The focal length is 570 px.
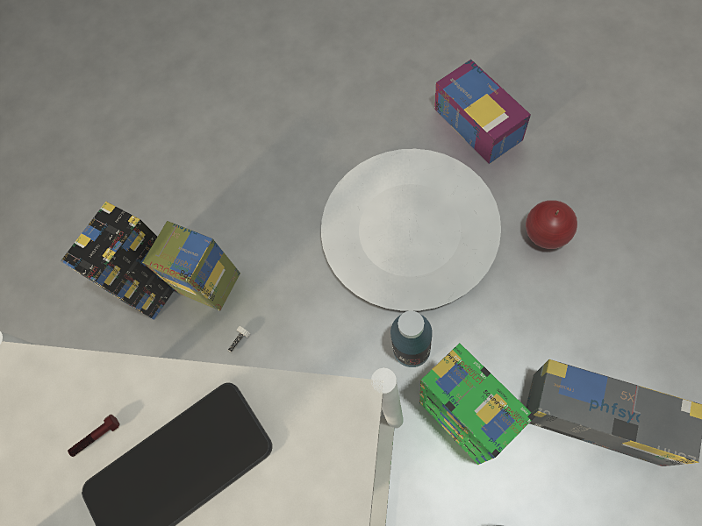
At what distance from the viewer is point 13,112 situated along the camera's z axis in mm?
1014

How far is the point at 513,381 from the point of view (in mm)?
754

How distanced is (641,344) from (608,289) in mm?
83

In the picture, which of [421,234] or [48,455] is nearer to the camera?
[48,455]

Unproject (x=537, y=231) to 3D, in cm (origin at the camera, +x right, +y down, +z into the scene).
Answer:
(25.3, -4.3, 77.7)

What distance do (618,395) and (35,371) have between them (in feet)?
1.97

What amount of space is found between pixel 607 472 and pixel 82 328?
0.74 meters

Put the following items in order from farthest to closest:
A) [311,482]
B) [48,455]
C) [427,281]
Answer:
[427,281] → [48,455] → [311,482]

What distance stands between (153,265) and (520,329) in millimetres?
493

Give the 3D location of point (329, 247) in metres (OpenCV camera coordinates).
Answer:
(-0.031, -0.022, 0.837)

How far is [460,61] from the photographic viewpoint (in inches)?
37.55

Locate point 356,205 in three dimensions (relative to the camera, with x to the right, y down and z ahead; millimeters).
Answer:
(9, -87, 866)

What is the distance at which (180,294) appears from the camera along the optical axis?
2.792ft

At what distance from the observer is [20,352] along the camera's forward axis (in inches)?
20.79

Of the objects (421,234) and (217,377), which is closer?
(217,377)

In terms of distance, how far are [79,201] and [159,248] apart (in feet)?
0.94

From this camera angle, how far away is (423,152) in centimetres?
87.8

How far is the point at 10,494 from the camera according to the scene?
0.48m

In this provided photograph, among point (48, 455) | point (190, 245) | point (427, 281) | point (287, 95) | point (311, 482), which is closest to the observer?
point (311, 482)

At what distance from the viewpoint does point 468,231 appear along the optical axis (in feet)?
2.73

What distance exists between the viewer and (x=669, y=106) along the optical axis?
881 mm

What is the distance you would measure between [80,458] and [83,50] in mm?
835

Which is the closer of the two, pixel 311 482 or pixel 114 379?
pixel 311 482
